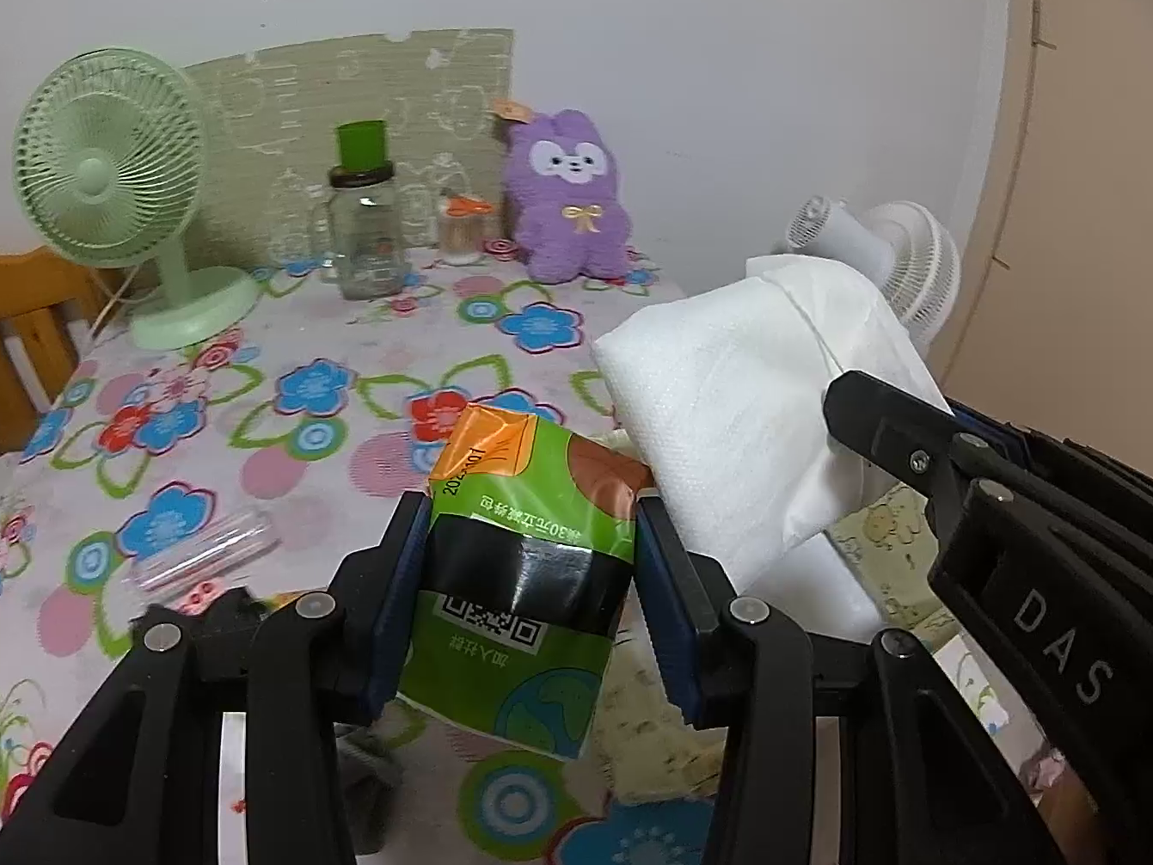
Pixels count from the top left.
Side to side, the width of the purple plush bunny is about 12.0 centimeters.
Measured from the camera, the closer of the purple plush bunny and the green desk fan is the green desk fan.
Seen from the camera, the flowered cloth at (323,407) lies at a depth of 40.5 centimeters.
